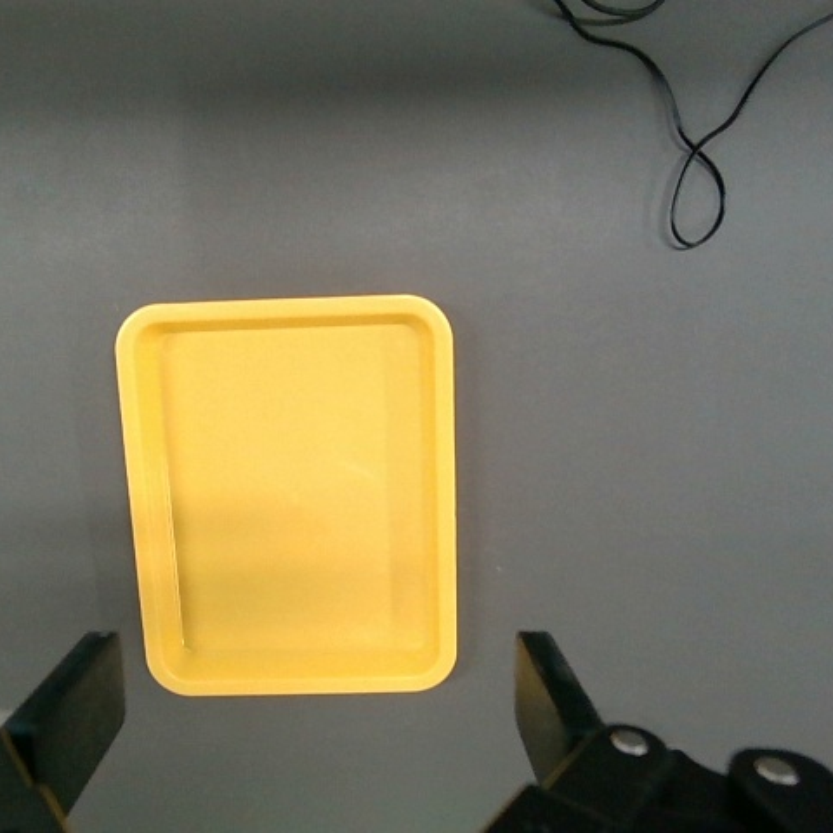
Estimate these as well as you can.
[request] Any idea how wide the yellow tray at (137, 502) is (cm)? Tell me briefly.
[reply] Side to side, the width of the yellow tray at (137, 502) is about 26.5cm.
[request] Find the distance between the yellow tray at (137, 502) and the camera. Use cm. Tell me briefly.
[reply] Looking through the camera, the yellow tray at (137, 502) is about 54.8cm away.
